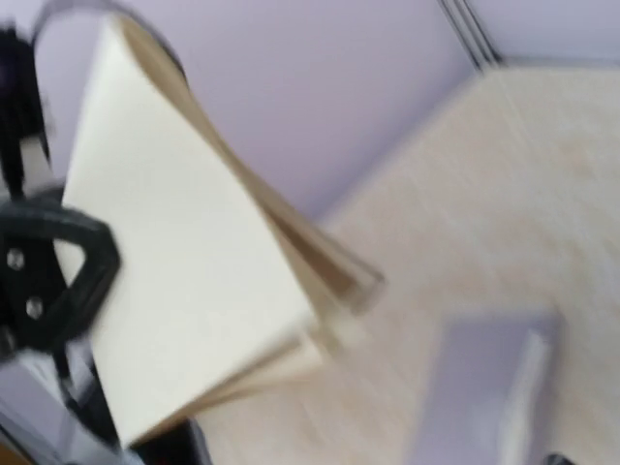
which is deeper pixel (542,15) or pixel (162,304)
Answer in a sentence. From the camera's viewpoint, the farther of pixel (542,15) and pixel (162,304) is pixel (542,15).
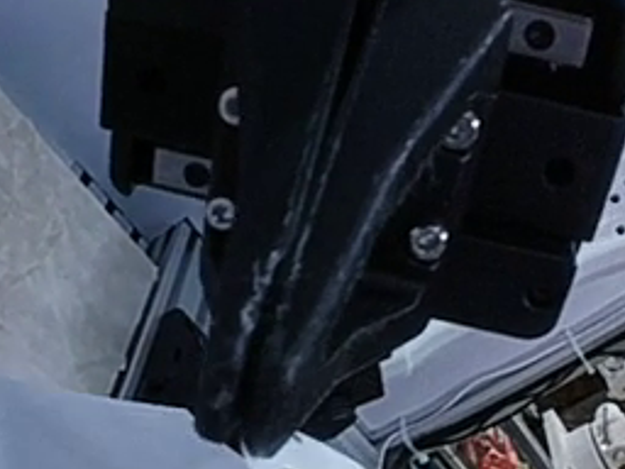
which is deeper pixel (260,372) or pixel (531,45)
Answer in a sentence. From the camera's viewpoint, the farther of pixel (260,372) and pixel (531,45) is pixel (531,45).
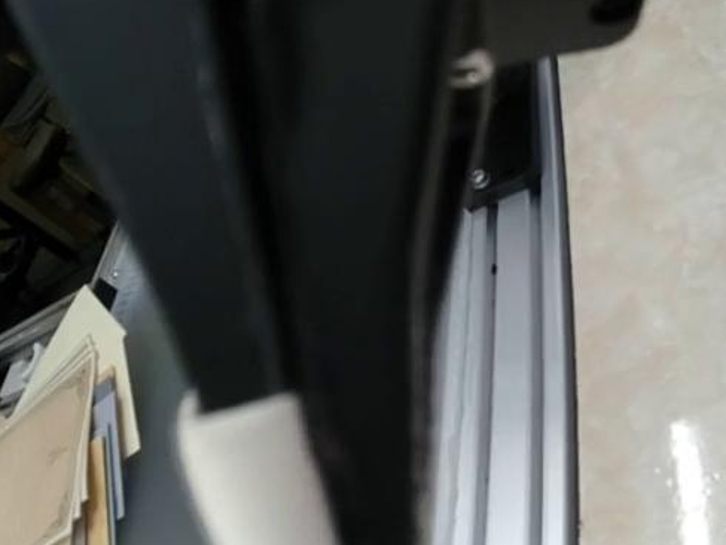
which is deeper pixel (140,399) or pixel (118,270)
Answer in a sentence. From the camera's viewpoint, the farther of pixel (140,399) and pixel (118,270) is pixel (118,270).
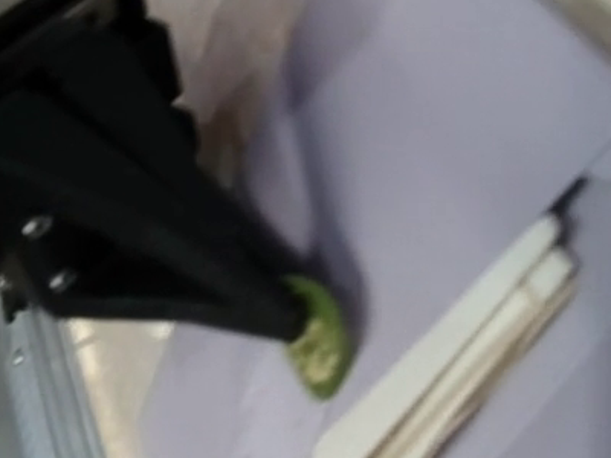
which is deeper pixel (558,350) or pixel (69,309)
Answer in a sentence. From the camera's viewpoint, the farther of pixel (558,350) and pixel (69,309) is pixel (69,309).
